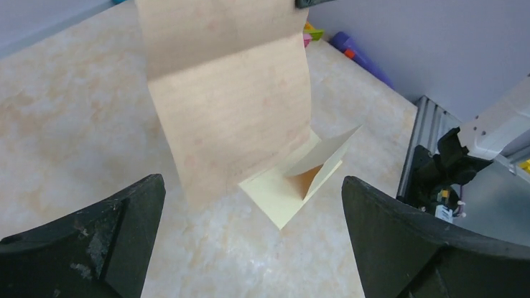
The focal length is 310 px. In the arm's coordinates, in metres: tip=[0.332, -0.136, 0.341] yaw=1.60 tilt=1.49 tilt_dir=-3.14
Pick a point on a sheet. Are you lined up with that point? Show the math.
Sheet: at (227, 72)
Going straight down, the gripper lands at: (174, 296)
Error right in the picture ≈ -0.010 m, ignoring height (the point only appears right of the landing spot because of the viewpoint)
Error up in the picture ≈ 0.101 m
Picture right, in the arm's axes = (cos(yaw), sin(yaw)) = (cos(1.60), sin(1.60)) = (-0.029, 1.000)
Picture up, in the arm's axes = (-sin(yaw), cos(yaw)) = (-1.000, -0.029)
Move = error right × picture right + error up × picture up = -0.010 × (-0.029, 1.000) + 0.101 × (-1.000, -0.029) = (-0.101, -0.013) m
Goal = tip + move = (0.332, -0.136) + (-0.101, -0.013) = (0.231, -0.149) m
Length of the move = √((-0.101)² + (-0.013)²) = 0.102 m
Lined up (within 0.02 m)? 0.102 ≥ 0.02, so no
